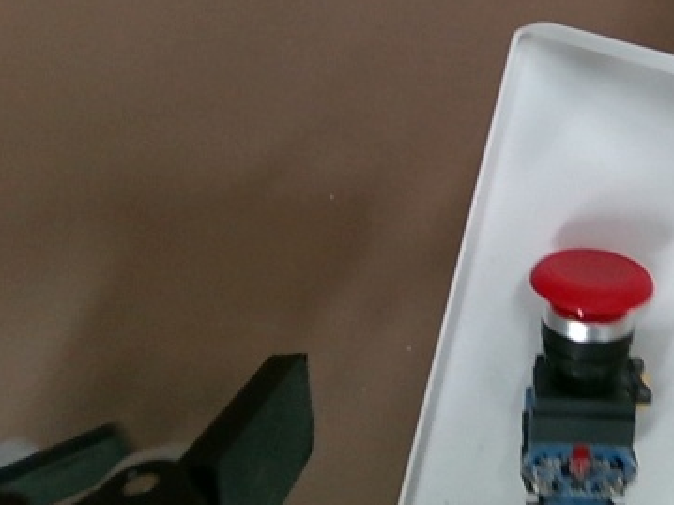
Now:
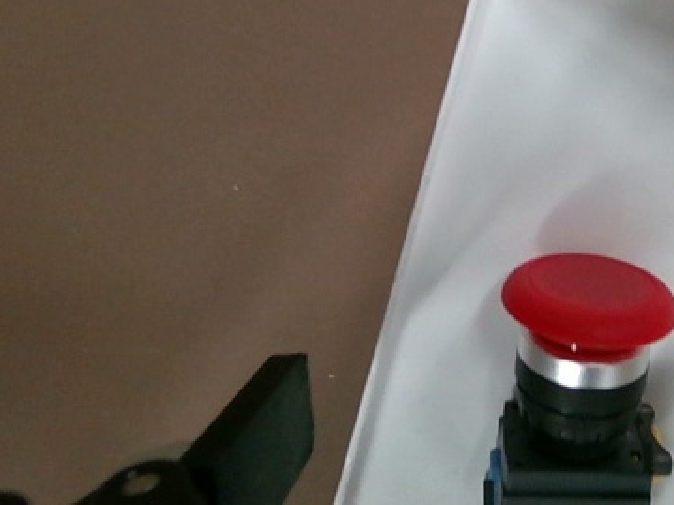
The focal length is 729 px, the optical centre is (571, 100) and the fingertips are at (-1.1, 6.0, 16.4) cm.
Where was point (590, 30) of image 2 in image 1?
[598, 91]
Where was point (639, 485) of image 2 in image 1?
[628, 410]
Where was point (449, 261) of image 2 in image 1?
[493, 257]
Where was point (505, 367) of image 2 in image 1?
[535, 329]
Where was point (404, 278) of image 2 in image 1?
[462, 269]
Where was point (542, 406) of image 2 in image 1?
[559, 354]
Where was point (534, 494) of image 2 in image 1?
[554, 415]
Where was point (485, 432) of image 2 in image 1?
[522, 376]
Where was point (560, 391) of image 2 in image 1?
[571, 344]
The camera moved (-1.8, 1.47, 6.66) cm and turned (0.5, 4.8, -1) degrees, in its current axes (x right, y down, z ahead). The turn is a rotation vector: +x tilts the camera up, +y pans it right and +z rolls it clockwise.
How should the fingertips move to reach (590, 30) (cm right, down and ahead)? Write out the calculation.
In image 1: (598, 91)
Lens distortion: small
Without the rotation = (598, 91) rotated by (-0.5, -4.8, 1) degrees = (537, 97)
Shift in y = 97 - 30 = 67 px
Pixels from centre = 97 - 100 = -3 px
Depth = (focal length × move down - pixels from centre × move ahead) / shift = (729 × 1.47 - (-3) × 6.66) / 67 = (1071.63 - (-19.98)) / 67 = 1091.61 / 67 = 16.3 cm
Right of the camera = (x - centre x) × depth / focal length = (590 - 571) × 16.3 / 729 = 0.4 cm
Down from the camera = (y - centre y) × depth / focal length = (30 - 100) × 16.3 / 729 = -1.6 cm
Offset = (right, down, depth) - fingertips = (0.4, -1.6, 16.3) - (-1.1, 6.0, 16.4) = (1.5, -7.6, -0.1) cm
Would the fingertips close on that exact spot? no
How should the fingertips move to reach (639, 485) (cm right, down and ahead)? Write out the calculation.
In image 1: (628, 410)
Lens distortion: small
Without the rotation = (628, 410) rotated by (-0.5, -4.8, 1) degrees = (561, 417)
Shift in x = 561 - 639 = -78 px
Pixels from centre = 561 - 571 = -10 px
Depth = (focal length × move right - pixels from centre × move ahead) / shift = (729 × (-1.8) - (-10) × 6.66) / (-78) = (-1312.2 - (-66.6)) / (-78) = -1245.6 / (-78) = 16.0 cm
Right of the camera = (x - centre x) × depth / focal length = (639 - 571) × 16.0 / 729 = 1.5 cm
Down from the camera = (y - centre y) × depth / focal length = (485 - 100) × 16.0 / 729 = 8.4 cm
Offset = (right, down, depth) - fingertips = (1.5, 8.4, 16.0) - (-1.1, 6.0, 16.4) = (2.6, 2.4, -0.4) cm
Would the fingertips close on that exact spot? no
